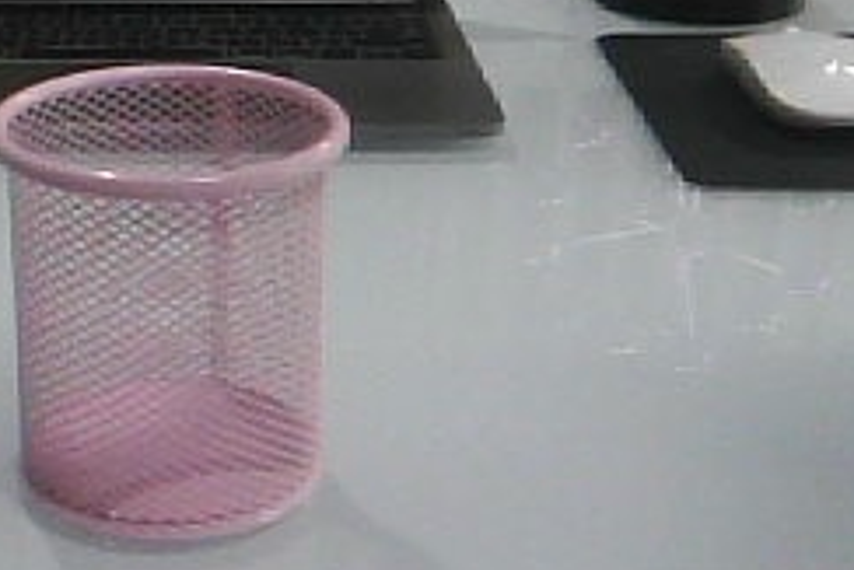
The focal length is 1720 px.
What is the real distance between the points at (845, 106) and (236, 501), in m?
0.380
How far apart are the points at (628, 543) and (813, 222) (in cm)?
24.5
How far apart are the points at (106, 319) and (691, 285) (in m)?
0.254
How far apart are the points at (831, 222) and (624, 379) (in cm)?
16.5
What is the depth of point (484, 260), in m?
0.601
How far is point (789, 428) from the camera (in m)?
0.490
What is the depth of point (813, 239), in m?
0.617
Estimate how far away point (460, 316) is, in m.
0.561
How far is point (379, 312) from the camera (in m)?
0.565
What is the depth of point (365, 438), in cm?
48.8
